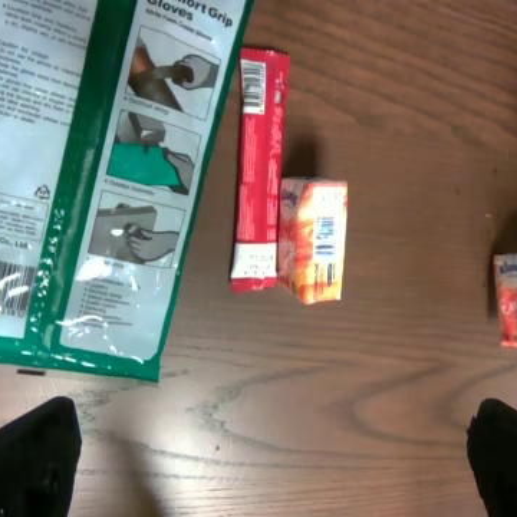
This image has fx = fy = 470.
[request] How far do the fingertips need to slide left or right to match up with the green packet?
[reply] 11 cm to the left
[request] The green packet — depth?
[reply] 27 cm
